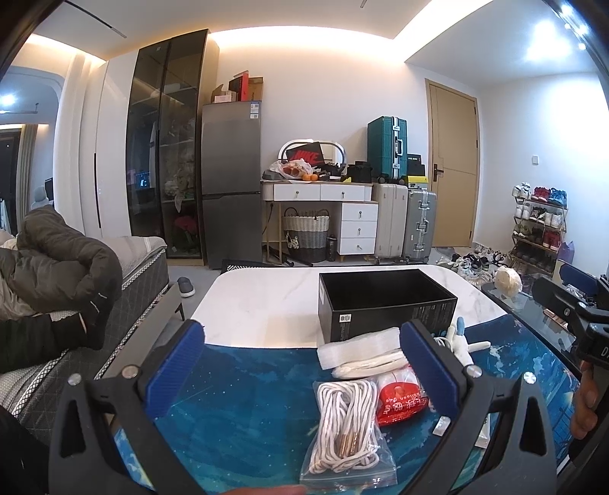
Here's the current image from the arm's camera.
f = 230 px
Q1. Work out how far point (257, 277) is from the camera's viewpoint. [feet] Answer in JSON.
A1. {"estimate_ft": 1.9}

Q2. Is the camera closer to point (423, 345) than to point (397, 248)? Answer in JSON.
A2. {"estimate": true}

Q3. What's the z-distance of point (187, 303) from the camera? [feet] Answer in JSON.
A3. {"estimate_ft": 5.4}

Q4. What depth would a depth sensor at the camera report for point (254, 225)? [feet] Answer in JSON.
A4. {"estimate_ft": 7.1}

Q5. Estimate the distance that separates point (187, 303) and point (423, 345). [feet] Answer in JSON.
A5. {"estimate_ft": 6.2}

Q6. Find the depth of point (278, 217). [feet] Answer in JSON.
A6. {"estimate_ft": 7.8}

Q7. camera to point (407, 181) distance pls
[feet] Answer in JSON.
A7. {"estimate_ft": 7.3}

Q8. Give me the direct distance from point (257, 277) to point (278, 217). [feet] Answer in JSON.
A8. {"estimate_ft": 6.1}

